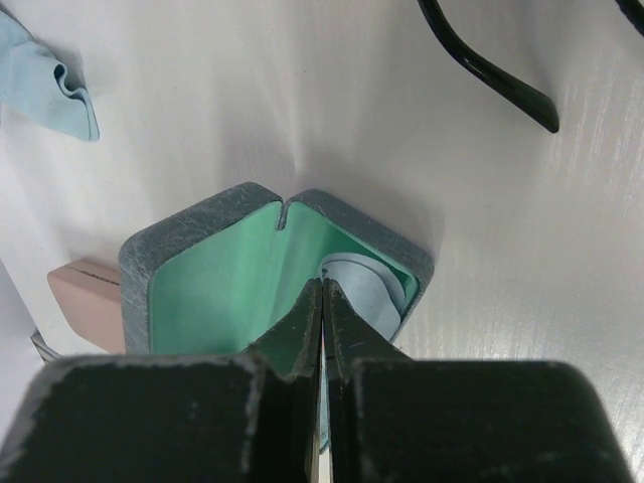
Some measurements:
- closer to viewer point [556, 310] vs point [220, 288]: Point [556, 310]
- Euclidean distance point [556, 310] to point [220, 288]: 131 millimetres
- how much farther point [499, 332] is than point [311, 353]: 72 millimetres
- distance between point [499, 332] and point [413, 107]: 92 millimetres
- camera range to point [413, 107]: 135 millimetres
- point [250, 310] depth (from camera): 204 millimetres
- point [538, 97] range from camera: 110 millimetres
